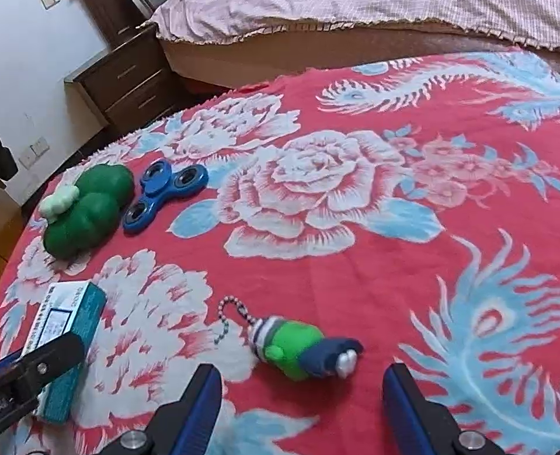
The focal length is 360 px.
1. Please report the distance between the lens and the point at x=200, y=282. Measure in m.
0.19
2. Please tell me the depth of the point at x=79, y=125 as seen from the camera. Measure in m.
1.68
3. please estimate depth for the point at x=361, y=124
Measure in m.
0.24
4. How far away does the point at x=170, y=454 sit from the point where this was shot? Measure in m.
0.07
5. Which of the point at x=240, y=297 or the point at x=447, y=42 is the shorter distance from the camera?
point at x=240, y=297
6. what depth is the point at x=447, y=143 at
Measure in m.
0.20
